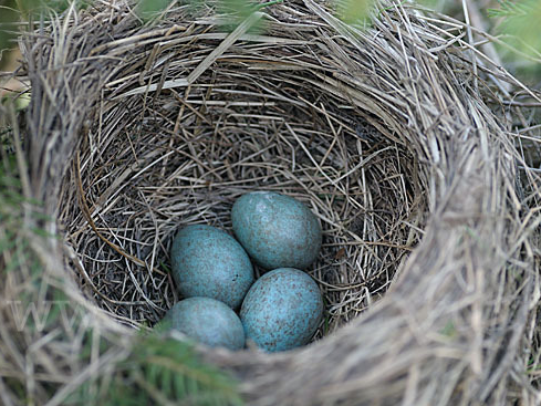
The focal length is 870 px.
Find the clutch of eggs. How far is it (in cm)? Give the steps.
Location: (232, 277)
Edges: (190, 337), (311, 211)
Span in pixels = √((311 - 190)² + (337 - 211)²) = 175 px
Physical span ≈ 5.0 cm
Depth = focal length · physical span / span in pixels = 870 · 5.0 / 175 = 24.9 cm
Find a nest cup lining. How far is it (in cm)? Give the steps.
Location: (228, 163)
Edges: (62, 186), (417, 179)
Span in pixels = √((417 - 62)² + (186 - 179)²) = 355 px
Physical span ≈ 10.6 cm
Depth = focal length · physical span / span in pixels = 870 · 10.6 / 355 = 26.0 cm
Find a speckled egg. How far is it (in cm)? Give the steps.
Location: (277, 230)
Edges: (235, 205), (318, 253)
Span in pixels = √((318 - 235)² + (253 - 205)²) = 96 px
Physical span ≈ 2.9 cm
Depth = focal length · physical span / span in pixels = 870 · 2.9 / 96 = 26.3 cm
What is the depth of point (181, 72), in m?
0.251
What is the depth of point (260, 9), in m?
0.244
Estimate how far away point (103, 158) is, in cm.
24.4
